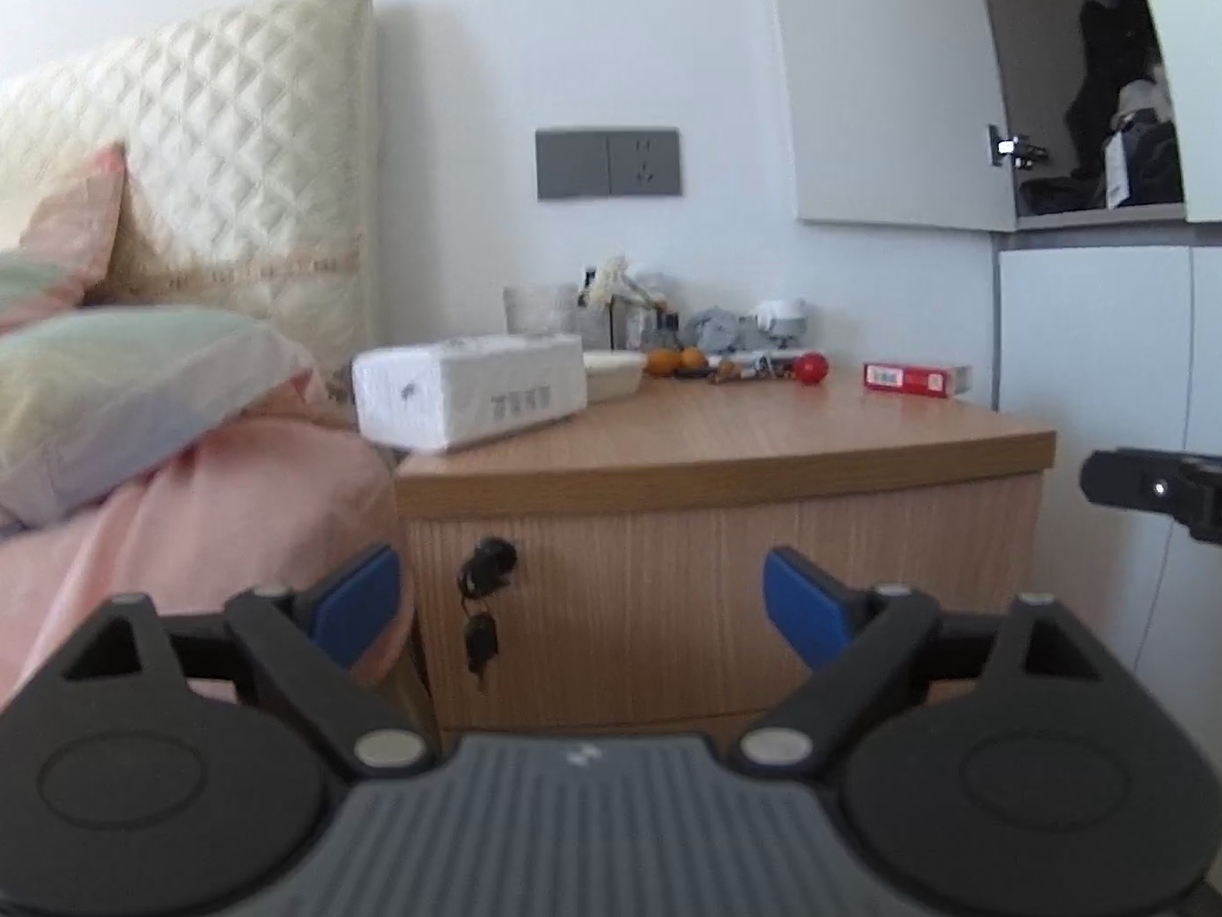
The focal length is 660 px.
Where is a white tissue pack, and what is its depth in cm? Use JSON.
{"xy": [433, 397], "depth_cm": 36.1}
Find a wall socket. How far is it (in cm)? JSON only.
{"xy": [576, 164], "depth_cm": 73.5}
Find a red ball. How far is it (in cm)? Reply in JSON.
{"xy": [808, 369], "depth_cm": 56.2}
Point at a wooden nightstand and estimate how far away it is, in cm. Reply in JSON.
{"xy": [646, 509], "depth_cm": 33.6}
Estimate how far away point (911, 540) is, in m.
0.347
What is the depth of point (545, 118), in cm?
72.6
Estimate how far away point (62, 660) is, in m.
0.063
